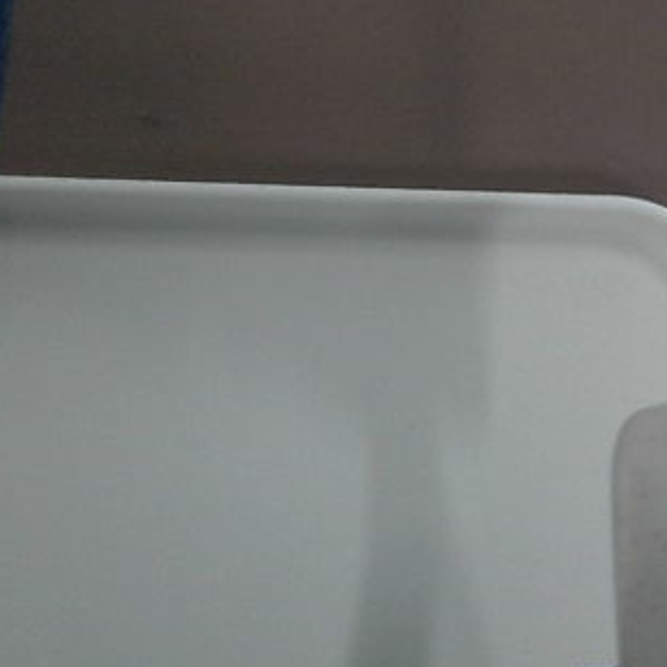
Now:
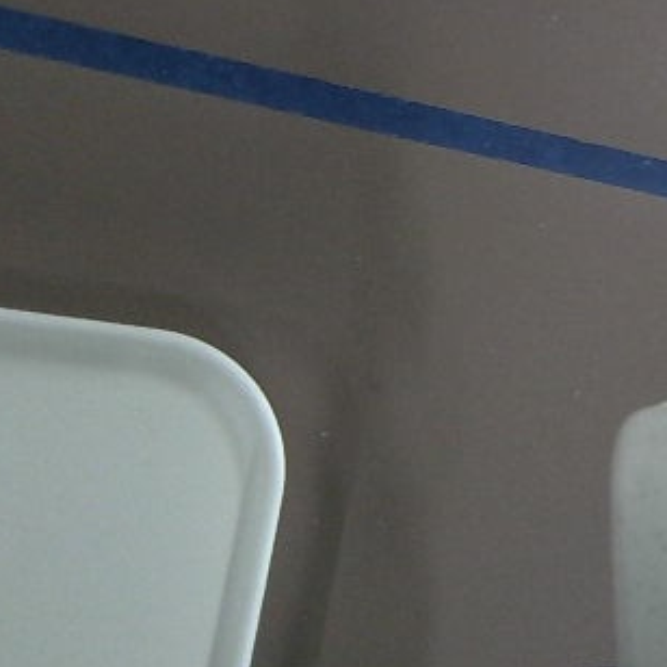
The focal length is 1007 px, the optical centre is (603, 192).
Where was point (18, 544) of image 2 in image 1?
[509, 412]
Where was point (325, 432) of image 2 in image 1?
out of view
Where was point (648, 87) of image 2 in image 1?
out of view
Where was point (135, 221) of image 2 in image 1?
[561, 102]
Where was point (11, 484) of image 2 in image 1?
[494, 357]
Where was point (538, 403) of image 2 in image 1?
out of view
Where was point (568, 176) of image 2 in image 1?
out of view
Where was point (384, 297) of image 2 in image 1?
out of view
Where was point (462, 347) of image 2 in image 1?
out of view
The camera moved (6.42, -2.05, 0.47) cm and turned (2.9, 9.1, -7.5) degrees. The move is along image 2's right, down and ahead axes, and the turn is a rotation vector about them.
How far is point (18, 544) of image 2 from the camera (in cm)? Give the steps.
Match in image 1: (509, 412)
Lens distortion: small
Corrected for the turn = (509, 412) rotated by (-2.9, -9.1, 7.5) degrees = (309, 448)
Parallax in x = 309 − 18 = 291 px
Pixels from centre = 309 − 603 = -294 px
Depth = (focal length × move right − pixels from centre × move ahead) ÷ parallax = (1007 × 6.42 − (-294) × 0.47) ÷ 291 = (6464.94 − (-138.18)) ÷ 291 = 6603.12 ÷ 291 = 22.7 cm
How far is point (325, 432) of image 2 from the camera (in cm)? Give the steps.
Match in image 1: out of view, so can't triangulate
Depth ≈ 24.5 cm
